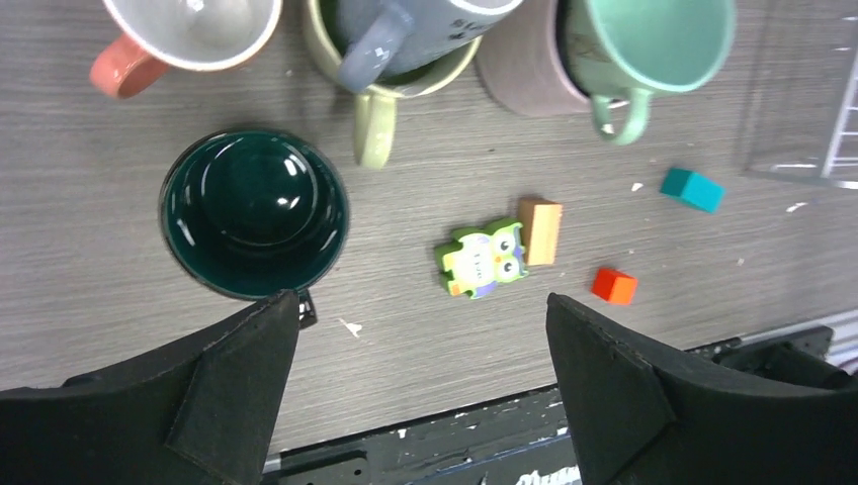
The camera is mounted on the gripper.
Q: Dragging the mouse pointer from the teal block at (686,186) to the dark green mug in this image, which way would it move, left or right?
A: left
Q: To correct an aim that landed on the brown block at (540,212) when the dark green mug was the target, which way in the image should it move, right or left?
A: left
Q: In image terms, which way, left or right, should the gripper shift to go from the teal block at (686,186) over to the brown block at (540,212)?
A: left
